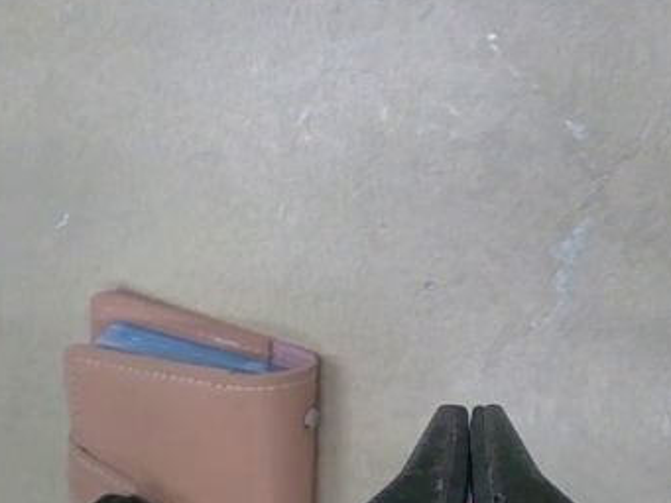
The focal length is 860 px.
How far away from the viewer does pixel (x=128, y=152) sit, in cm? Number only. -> 25.0
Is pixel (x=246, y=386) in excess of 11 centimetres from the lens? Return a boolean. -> True
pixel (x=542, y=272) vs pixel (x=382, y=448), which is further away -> pixel (x=382, y=448)
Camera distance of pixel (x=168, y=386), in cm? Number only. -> 24.0
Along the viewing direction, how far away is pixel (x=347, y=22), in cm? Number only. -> 21.0
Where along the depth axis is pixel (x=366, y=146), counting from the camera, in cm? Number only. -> 21.4
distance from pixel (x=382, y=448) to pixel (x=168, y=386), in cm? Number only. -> 6.1
